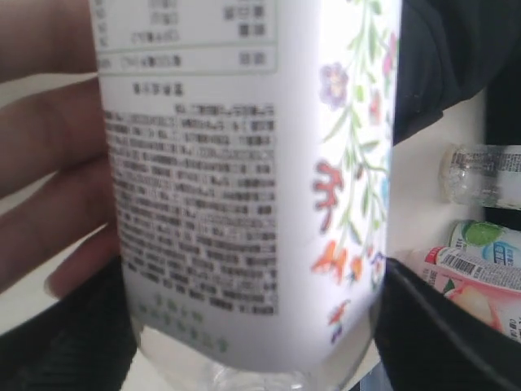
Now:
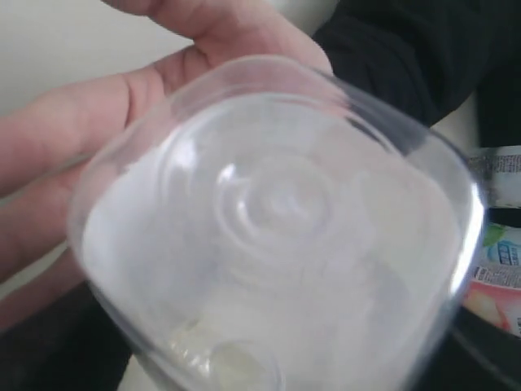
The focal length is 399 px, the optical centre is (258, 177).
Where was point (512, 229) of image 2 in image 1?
[510, 231]
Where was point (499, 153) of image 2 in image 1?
[507, 151]
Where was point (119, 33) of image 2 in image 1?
out of view
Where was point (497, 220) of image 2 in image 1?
[496, 220]
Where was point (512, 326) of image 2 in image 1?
[504, 326]
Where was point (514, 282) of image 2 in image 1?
[510, 282]
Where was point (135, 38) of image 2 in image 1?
out of view
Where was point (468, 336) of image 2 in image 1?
on the gripper
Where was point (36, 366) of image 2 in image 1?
on the gripper
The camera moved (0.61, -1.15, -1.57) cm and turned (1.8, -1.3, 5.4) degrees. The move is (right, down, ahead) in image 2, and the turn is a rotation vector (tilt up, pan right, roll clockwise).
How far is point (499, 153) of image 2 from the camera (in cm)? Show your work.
Same point in image 1: (507, 151)
Lens distortion: small
Corrected for the turn = (507, 151) rotated by (-1.8, 1.3, -5.4) degrees = (516, 139)
Shift in x = 516 - 499 = 17 px
Pixels from centre = 516 - 258 = 258 px
Depth = (focal length × move right - pixels from centre × move ahead) / shift = (399 × 0.61 - 258 × (-1.57)) / 17 = (243.39 - (-405.06)) / 17 = 648.45 / 17 = 38.1 cm
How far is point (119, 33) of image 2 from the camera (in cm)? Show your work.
Same point in image 1: out of view, so can't triangulate
Depth ≈ 21.3 cm
